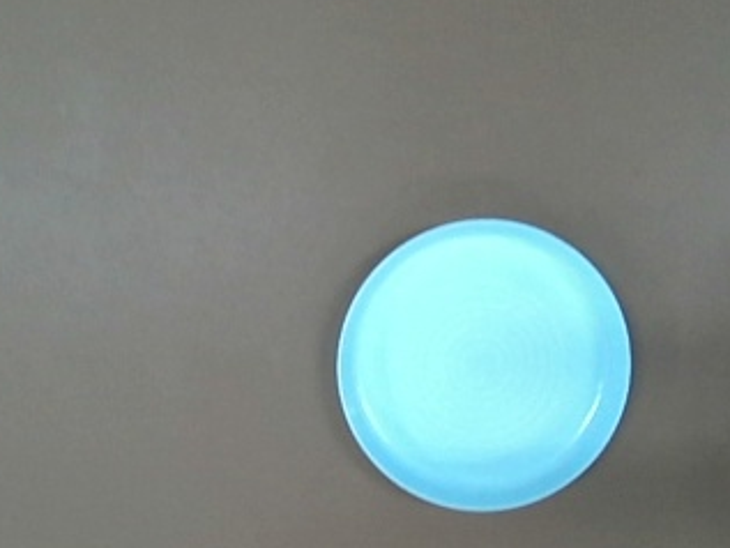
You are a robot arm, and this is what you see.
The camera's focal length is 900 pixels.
[request] From the viewpoint of this shot, is the spot at x=553, y=24 under 0.2 m away? Return a boolean.
[reply] false
[request] How far back from the lens is the spot at x=586, y=408? Use m.
[reply] 0.569 m
[request] Distance of the spot at x=565, y=40 relative to the light blue plate seen at x=484, y=367? Use m.
[reply] 0.212 m
